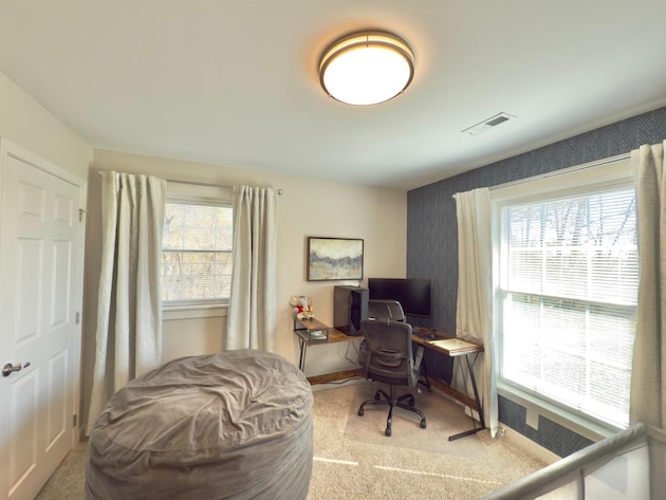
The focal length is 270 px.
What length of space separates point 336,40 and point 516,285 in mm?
2423

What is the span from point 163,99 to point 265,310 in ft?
6.43

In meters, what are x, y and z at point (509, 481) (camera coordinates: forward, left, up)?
(1.88, -1.23, -1.62)

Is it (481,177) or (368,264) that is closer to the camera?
(481,177)

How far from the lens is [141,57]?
1.27 m

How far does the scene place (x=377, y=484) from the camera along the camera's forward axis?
1.85 meters

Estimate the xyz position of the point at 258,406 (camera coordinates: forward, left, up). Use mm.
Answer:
(1588, 437, -919)

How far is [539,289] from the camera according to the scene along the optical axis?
2.26 metres

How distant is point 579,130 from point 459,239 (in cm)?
121

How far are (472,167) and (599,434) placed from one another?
91.3 inches

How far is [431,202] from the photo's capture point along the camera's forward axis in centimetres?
336

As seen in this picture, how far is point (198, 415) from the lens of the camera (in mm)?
1429

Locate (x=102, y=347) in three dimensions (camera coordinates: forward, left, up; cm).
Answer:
(226, 193, -81)

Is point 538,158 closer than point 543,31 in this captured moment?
No

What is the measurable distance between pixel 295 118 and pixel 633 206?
227cm

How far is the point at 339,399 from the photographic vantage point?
9.74 feet

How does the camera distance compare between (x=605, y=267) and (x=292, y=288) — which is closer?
(x=605, y=267)

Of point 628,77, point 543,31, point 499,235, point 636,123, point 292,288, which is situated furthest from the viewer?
point 292,288

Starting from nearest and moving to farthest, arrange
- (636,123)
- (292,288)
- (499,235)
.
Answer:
(636,123) → (499,235) → (292,288)

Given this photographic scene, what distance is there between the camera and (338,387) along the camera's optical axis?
322cm

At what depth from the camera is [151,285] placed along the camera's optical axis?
2446mm

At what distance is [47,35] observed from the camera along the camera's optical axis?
3.77ft

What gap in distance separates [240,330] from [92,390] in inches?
48.7
